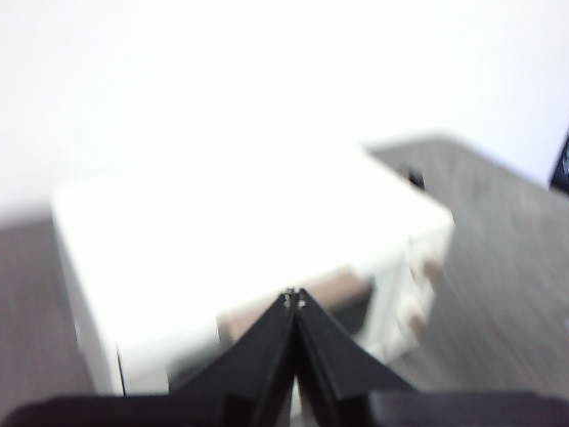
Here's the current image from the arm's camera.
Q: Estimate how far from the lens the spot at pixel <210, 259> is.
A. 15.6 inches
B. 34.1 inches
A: A.
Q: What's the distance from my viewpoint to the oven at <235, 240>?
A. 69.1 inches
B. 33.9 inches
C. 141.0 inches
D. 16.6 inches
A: D.
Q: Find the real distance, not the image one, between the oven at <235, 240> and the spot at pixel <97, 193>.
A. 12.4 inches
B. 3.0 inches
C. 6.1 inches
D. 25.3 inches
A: C.
